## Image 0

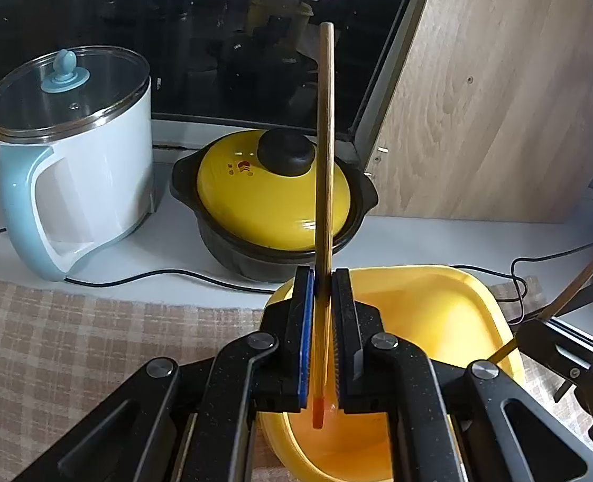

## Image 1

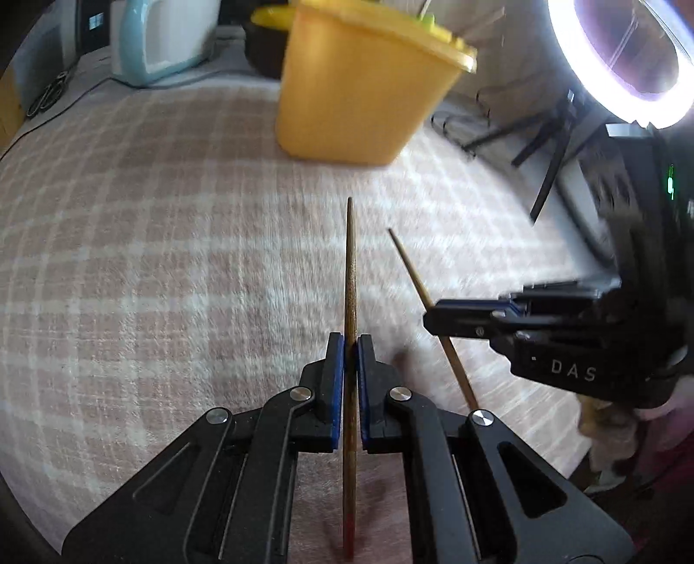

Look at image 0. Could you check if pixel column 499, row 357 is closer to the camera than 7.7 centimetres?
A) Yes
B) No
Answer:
B) No
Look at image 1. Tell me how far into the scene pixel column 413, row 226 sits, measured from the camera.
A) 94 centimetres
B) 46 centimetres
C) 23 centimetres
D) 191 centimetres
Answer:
C) 23 centimetres
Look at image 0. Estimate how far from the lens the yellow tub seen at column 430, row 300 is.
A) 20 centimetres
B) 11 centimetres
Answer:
A) 20 centimetres
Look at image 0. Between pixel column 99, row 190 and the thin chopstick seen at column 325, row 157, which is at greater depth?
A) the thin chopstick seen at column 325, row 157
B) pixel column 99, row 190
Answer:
B) pixel column 99, row 190
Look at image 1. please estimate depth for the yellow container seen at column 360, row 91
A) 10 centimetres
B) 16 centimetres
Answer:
B) 16 centimetres
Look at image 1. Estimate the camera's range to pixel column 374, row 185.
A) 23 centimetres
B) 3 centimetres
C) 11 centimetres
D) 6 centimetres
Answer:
A) 23 centimetres
